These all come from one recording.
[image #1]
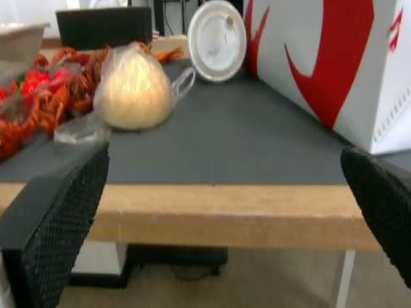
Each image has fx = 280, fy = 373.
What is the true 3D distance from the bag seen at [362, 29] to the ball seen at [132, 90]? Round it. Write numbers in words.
twenty-two centimetres
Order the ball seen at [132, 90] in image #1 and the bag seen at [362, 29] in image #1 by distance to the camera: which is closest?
the bag
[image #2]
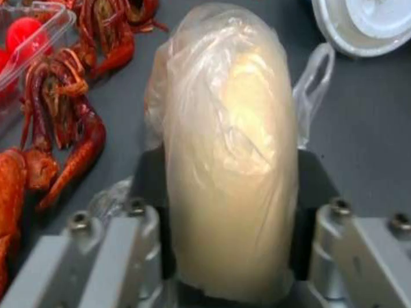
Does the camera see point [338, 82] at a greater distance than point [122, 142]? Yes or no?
yes
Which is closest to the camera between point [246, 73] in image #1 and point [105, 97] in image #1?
point [105, 97] in image #1
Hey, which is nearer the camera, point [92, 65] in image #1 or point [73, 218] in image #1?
point [73, 218] in image #1
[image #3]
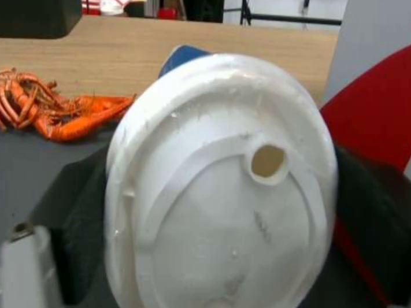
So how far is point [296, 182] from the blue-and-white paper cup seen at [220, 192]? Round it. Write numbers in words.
three centimetres
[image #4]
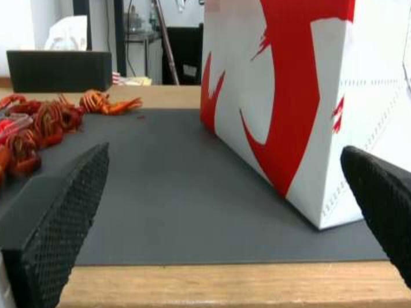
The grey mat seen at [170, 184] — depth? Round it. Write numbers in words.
thirty-one centimetres
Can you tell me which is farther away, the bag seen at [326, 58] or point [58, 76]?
point [58, 76]
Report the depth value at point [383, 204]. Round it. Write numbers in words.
ten centimetres
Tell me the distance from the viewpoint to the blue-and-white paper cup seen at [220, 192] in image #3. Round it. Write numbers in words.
ten centimetres
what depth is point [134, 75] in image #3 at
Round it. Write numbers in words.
thirty centimetres
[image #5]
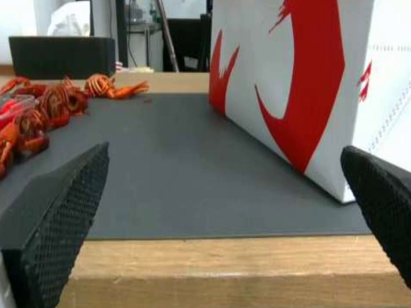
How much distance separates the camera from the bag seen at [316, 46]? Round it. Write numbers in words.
twenty-four centimetres
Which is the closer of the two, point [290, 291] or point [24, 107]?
point [290, 291]
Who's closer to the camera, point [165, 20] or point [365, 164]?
point [365, 164]
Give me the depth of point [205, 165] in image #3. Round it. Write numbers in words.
nine centimetres
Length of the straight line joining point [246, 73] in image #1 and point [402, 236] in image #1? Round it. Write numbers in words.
forty centimetres
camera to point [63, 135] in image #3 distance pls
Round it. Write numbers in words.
twenty-one centimetres
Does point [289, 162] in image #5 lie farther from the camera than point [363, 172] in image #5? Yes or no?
yes
